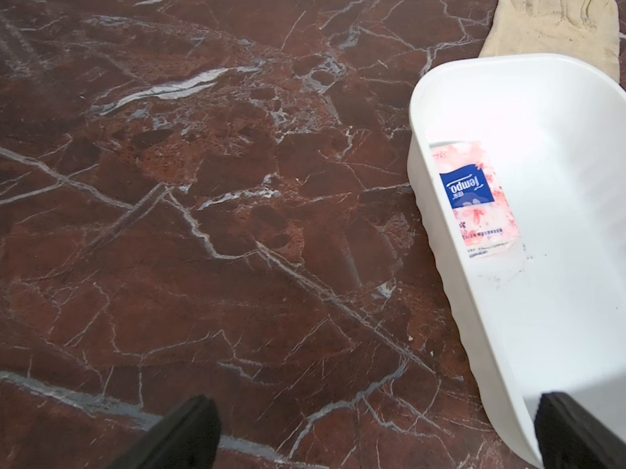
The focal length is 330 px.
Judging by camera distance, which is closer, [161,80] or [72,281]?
[72,281]

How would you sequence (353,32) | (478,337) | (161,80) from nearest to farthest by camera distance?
(478,337)
(161,80)
(353,32)

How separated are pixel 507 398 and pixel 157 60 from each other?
342 millimetres

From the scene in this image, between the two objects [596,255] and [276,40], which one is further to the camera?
[276,40]

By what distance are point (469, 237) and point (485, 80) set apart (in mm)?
112

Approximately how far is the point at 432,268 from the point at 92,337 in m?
0.207

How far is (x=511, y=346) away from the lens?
0.646ft

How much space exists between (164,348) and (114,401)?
0.032 m

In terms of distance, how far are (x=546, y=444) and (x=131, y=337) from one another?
0.213m

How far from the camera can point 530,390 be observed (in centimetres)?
18.7

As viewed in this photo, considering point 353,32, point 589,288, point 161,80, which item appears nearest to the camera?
point 589,288

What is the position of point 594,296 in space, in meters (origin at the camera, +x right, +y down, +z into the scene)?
(0.196, 0.041, 0.203)

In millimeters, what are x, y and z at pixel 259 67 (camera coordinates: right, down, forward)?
(-44, -138, 304)

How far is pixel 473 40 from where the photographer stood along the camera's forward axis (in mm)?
315

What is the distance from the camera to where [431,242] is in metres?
0.215

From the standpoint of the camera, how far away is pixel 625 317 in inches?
7.75

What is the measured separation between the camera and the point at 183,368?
0.691 ft

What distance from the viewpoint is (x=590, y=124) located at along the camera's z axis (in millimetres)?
218

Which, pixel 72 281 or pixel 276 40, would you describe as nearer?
pixel 72 281

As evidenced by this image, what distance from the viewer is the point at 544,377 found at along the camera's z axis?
0.617ft

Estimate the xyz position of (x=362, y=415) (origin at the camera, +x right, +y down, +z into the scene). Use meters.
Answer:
(0.030, 0.096, 0.193)

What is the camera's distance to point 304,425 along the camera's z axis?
0.194 m

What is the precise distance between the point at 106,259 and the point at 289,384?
13.6 centimetres
